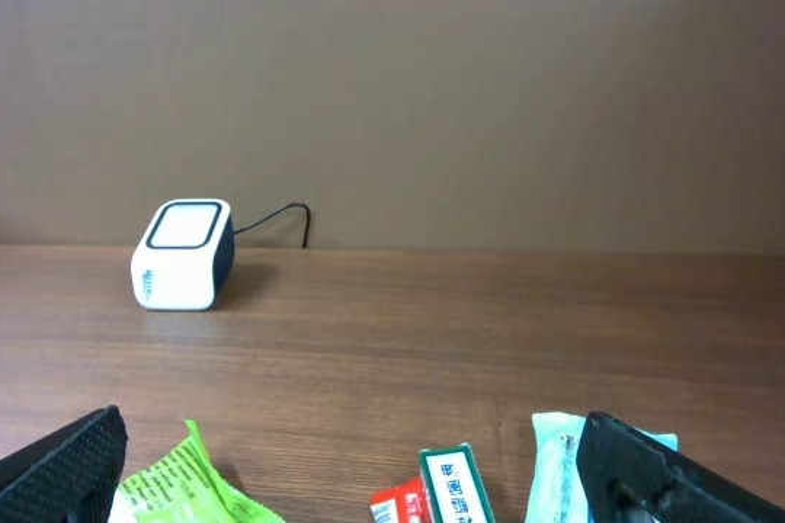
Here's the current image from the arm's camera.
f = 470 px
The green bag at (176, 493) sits 8.6 inches from the gripper's fingertips.
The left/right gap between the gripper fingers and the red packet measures 1.3 inches to the right.
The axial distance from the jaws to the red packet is 4.9 inches.
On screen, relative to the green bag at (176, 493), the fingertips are higher.
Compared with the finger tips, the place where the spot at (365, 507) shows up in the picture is lower.
